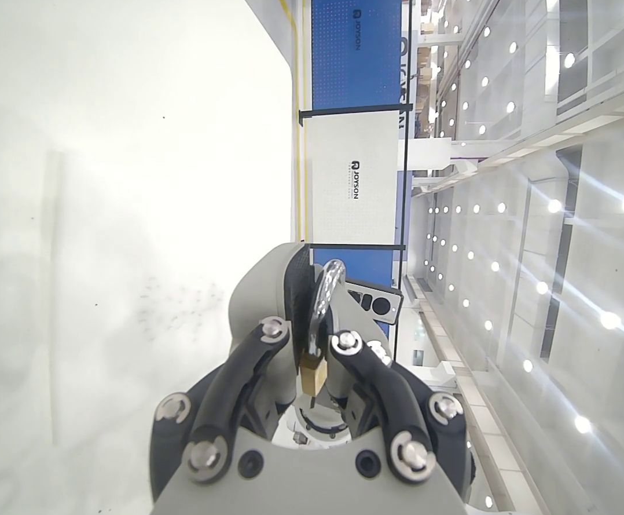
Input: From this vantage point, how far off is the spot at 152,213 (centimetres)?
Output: 24.7 cm
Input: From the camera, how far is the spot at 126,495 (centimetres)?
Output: 22.8 cm
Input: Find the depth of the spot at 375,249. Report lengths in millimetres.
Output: 3084 mm
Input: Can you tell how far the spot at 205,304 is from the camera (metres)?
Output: 0.335 m
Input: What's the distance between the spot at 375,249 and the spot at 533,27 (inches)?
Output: 194.7 in
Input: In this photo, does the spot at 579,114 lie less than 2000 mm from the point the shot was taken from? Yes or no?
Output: No
